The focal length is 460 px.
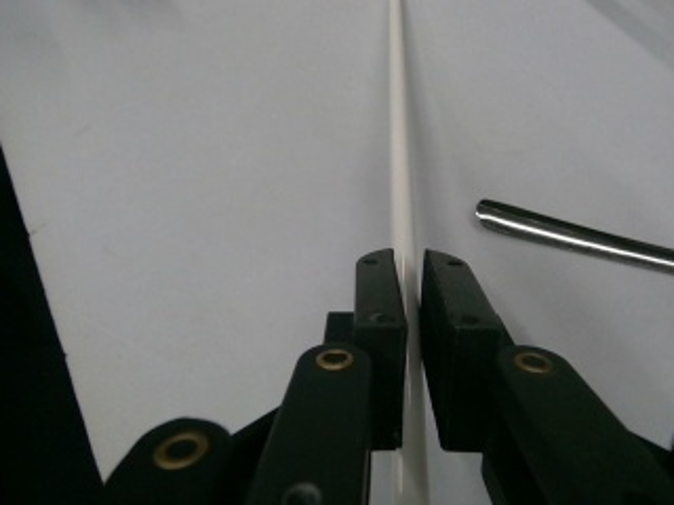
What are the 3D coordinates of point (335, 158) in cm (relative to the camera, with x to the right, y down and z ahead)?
(0.0, -3.3, 16.2)

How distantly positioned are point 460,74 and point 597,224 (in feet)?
0.246

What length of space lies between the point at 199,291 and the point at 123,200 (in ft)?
0.162

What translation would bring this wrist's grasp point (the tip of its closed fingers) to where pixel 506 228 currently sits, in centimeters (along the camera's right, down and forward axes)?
(3.8, -1.4, 2.8)

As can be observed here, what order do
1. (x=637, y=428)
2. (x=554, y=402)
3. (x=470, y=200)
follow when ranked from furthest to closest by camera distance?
(x=470, y=200) > (x=637, y=428) > (x=554, y=402)

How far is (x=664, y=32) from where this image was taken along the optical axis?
164 millimetres

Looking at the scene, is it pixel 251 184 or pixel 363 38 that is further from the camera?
pixel 363 38

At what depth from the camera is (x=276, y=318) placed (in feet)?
0.458

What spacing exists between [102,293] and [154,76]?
9.5 cm

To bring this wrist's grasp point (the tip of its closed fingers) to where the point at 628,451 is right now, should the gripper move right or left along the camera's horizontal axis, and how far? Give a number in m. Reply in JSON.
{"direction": "right", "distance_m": 0.017}

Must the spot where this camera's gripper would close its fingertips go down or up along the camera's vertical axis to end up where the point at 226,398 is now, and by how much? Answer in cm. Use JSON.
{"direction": "down", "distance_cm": 3.5}

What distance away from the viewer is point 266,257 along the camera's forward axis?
0.149 meters

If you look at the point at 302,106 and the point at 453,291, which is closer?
the point at 453,291

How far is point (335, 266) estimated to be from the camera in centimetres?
14.4

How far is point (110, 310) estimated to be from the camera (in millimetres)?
149

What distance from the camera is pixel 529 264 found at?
5.30 inches

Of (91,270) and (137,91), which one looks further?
(137,91)

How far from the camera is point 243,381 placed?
0.437ft

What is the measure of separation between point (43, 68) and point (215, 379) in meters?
0.166

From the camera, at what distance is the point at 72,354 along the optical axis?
14.5 cm

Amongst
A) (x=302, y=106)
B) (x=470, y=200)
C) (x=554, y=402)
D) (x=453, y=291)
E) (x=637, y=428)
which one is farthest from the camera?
(x=302, y=106)

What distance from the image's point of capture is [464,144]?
0.512 ft

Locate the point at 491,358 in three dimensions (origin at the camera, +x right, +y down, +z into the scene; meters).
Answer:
(0.024, 0.016, 0.069)

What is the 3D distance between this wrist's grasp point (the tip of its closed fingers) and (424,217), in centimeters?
4.1

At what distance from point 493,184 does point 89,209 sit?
0.465 ft

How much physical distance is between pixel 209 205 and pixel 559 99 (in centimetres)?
12.9

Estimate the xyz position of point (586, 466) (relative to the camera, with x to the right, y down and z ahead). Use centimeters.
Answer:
(2.6, 2.2, 4.6)
